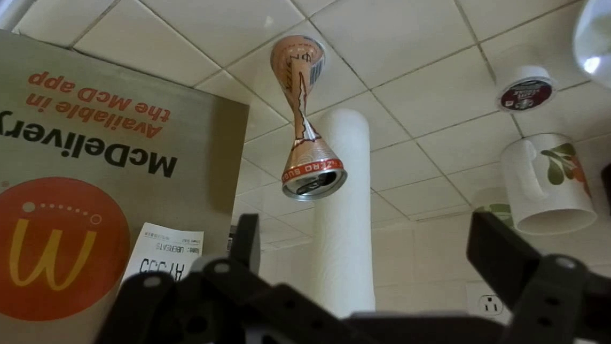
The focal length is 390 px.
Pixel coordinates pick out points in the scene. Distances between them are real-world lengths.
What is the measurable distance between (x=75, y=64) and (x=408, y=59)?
338 millimetres

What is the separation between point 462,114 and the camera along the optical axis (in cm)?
46.4

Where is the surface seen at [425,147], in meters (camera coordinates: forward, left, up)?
(0.527, -0.159, 0.032)

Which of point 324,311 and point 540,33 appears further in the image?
point 540,33

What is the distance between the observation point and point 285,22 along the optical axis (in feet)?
1.190

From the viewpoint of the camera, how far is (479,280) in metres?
0.639

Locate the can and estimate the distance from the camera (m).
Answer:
[308,152], 0.302 m

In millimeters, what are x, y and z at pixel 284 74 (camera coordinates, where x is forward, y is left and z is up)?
(366, 20, 91)

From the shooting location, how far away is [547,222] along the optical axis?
0.488 m

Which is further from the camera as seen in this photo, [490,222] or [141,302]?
[490,222]

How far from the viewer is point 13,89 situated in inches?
14.36

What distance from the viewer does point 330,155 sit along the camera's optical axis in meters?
0.308

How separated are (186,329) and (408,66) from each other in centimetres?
35.6

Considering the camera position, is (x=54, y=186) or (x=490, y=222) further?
(x=54, y=186)

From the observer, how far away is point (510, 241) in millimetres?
133

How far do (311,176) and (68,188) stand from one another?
0.229 metres

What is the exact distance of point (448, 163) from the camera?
0.558 meters

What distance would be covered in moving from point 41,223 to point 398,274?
0.583 meters
